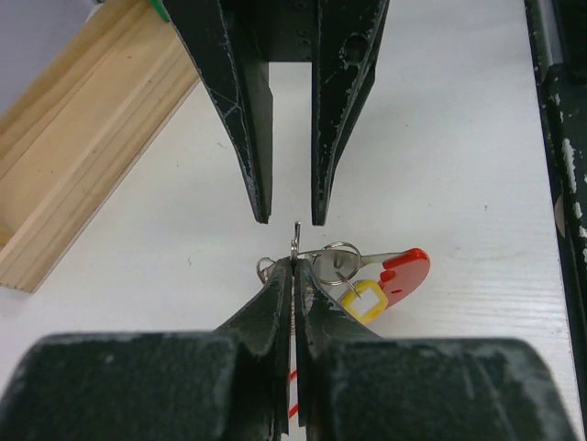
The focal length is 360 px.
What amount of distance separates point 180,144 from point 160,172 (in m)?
0.040

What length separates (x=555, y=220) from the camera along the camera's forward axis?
255 mm

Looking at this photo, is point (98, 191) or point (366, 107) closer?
point (366, 107)

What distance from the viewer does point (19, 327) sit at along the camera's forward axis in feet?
1.274

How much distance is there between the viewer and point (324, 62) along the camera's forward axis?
11.5 centimetres

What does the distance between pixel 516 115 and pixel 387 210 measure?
0.136 meters

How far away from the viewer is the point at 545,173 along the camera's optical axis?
0.271 m

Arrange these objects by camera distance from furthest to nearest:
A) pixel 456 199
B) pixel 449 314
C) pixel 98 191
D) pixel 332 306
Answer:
1. pixel 98 191
2. pixel 456 199
3. pixel 449 314
4. pixel 332 306

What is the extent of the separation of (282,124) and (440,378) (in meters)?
0.373

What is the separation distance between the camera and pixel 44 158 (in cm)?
50.5

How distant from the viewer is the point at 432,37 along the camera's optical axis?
0.366 m

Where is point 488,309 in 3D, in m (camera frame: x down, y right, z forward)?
(0.062, 0.131, 0.245)

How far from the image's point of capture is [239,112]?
0.131 m

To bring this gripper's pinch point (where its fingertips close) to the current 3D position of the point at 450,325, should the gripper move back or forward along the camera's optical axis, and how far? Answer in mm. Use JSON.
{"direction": "forward", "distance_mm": 99}

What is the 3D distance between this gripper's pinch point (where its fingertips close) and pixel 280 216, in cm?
18.8

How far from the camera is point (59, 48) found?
653 millimetres

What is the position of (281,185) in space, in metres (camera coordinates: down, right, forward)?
(-0.034, -0.018, 0.350)

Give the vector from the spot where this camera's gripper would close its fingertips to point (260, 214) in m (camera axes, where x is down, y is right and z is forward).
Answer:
(-0.022, -0.015, 0.011)

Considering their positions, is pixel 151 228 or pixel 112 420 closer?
pixel 112 420

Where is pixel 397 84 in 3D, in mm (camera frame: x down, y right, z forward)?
(-134, 98, 355)

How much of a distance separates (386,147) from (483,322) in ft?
0.548

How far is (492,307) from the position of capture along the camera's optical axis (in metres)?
0.245

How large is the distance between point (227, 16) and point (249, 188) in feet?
0.215

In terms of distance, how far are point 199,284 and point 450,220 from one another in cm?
22.6

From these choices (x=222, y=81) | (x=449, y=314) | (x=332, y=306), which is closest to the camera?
(x=332, y=306)

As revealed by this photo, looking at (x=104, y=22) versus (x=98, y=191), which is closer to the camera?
(x=98, y=191)

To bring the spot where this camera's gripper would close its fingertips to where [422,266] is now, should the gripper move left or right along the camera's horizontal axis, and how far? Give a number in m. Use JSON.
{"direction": "right", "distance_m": 0.063}
